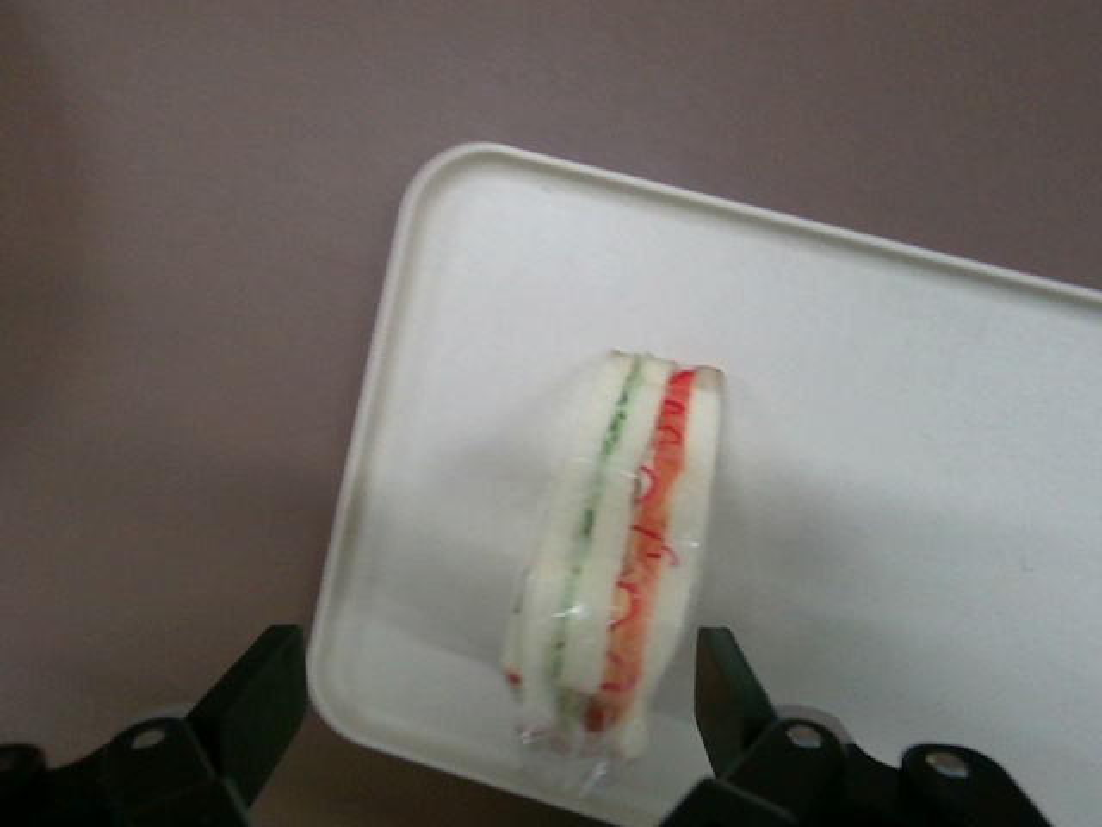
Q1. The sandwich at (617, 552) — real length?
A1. About 14.6 cm

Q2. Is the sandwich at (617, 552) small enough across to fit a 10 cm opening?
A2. Yep

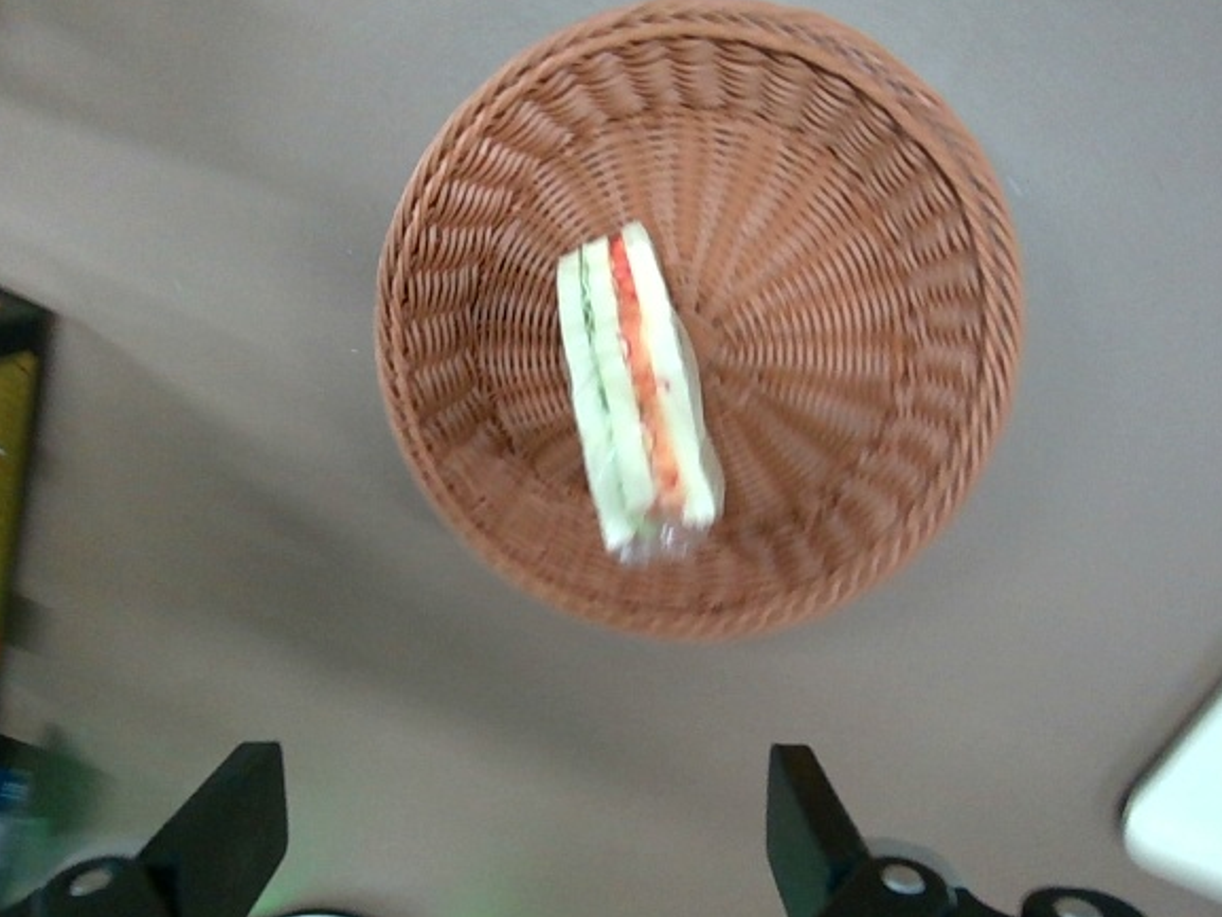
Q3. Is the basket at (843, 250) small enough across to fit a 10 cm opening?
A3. Nope

